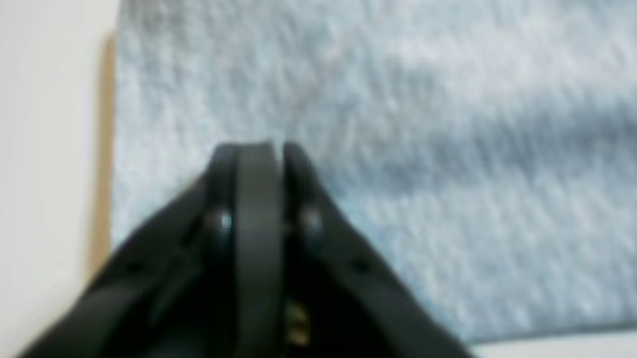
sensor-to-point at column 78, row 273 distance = 145 millimeters
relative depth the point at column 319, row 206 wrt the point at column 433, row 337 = 30 millimeters
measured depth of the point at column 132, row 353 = 72 millimeters
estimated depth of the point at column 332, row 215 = 102 millimeters
